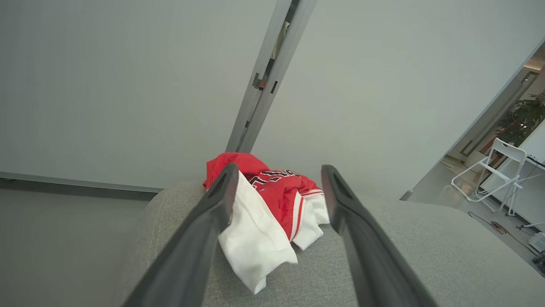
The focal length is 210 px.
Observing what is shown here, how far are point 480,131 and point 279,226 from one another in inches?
177.38

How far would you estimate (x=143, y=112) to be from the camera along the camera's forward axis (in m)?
0.514

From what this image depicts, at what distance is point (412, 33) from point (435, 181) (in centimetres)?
284.8

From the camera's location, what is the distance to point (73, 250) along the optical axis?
47.6cm

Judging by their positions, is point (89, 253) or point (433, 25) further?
point (433, 25)

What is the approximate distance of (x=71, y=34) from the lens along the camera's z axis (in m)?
0.388

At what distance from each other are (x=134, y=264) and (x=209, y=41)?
449 mm

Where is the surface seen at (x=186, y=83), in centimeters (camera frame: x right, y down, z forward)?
(-20.8, -17.0, 50.6)

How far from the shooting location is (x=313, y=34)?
523 mm

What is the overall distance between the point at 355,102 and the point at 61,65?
29.83 inches

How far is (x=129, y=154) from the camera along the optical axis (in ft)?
1.842

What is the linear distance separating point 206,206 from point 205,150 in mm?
571

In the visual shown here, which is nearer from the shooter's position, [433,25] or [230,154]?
[230,154]

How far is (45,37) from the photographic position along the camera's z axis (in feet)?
1.235

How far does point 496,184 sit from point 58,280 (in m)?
4.123

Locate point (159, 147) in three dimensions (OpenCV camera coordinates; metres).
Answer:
(-0.312, -0.014, 0.577)

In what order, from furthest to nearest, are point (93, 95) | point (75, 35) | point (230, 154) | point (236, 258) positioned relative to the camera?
point (93, 95), point (75, 35), point (230, 154), point (236, 258)

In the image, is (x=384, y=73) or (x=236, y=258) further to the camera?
(x=384, y=73)

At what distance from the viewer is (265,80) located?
1.870 feet

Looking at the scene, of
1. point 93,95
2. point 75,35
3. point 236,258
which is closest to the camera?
point 236,258

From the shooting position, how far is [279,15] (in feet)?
1.584

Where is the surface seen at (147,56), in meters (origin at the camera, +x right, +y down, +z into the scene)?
(-0.273, -0.212, 0.450)

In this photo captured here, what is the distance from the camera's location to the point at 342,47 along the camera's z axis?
0.563 meters
